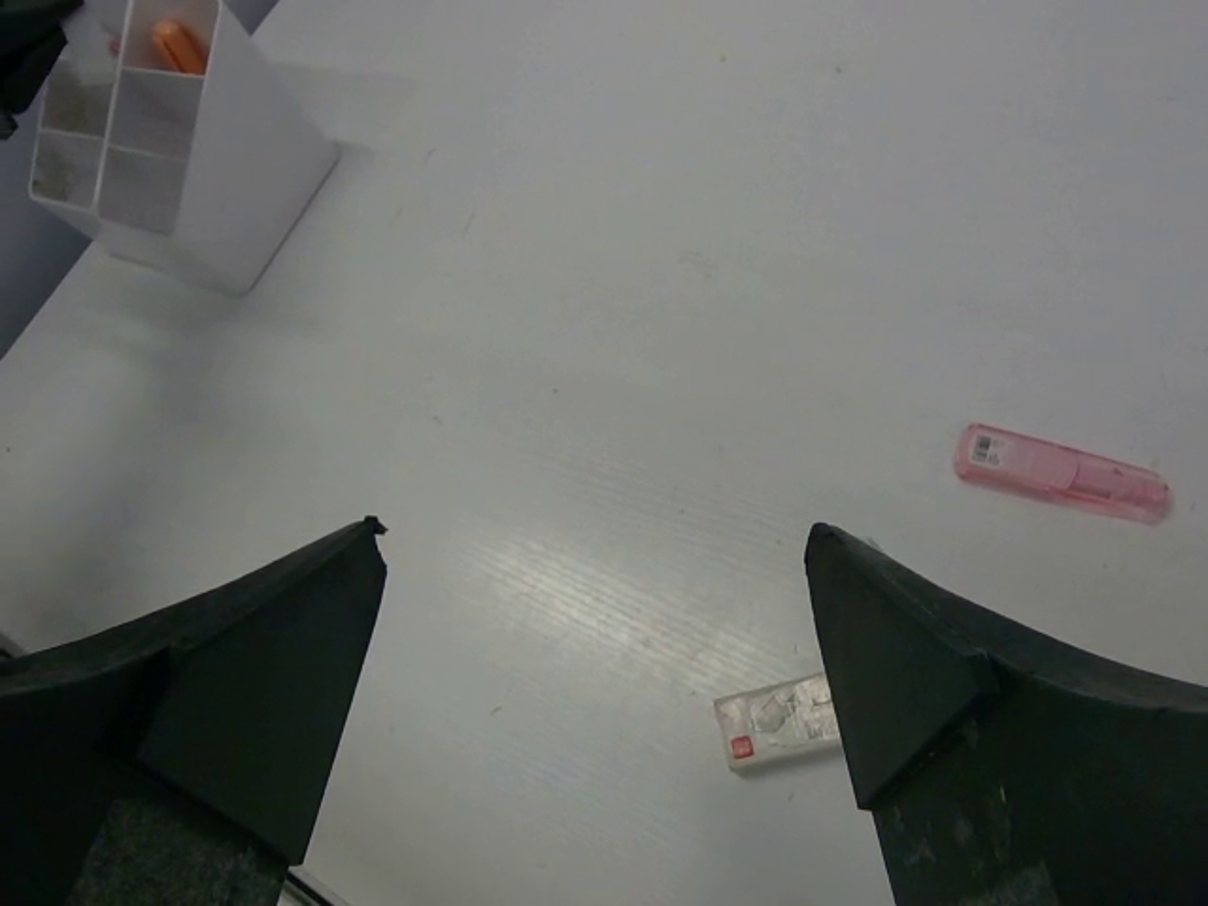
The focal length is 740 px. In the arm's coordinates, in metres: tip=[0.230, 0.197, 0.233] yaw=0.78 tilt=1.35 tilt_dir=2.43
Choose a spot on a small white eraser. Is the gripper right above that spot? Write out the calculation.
Small white eraser: at (782, 721)
Spot straight below the gripper: (755, 692)
Gap right in the image ≈ 0.011 m
Gap up in the image ≈ -0.013 m
Image right, in the arm's axes = (cos(yaw), sin(yaw)) = (cos(0.78), sin(0.78)) = (0.711, 0.703)
Image up, in the arm's axes = (-sin(yaw), cos(yaw)) = (-0.703, 0.711)
Move = gap right * image right + gap up * image up = 0.011 * (0.711, 0.703) + (-0.013) * (-0.703, 0.711) = (0.017, -0.002) m
Goal = tip + move = (0.230, 0.197) + (0.017, -0.002) = (0.247, 0.195) m
Distance to move = sqrt(0.017^2 + (-0.002)^2) = 0.017 m
Lined up (within 0.02 m)? 0.017 < 0.02, so yes
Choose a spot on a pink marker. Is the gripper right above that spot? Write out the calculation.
Pink marker: at (995, 457)
Spot straight below the gripper: (755, 692)
Gap right in the image ≈ 0.115 m
Gap up in the image ≈ 0.097 m
Image right, in the arm's axes = (cos(yaw), sin(yaw)) = (cos(0.78), sin(0.78)) = (0.711, 0.703)
Image up, in the arm's axes = (-sin(yaw), cos(yaw)) = (-0.703, 0.711)
Move = gap right * image right + gap up * image up = 0.115 * (0.711, 0.703) + 0.097 * (-0.703, 0.711) = (0.014, 0.150) m
Goal = tip + move = (0.230, 0.197) + (0.014, 0.150) = (0.244, 0.347) m
Distance to move = sqrt(0.014^2 + 0.150^2) = 0.151 m
Lined up (within 0.02 m)? 0.151 >= 0.02, so no
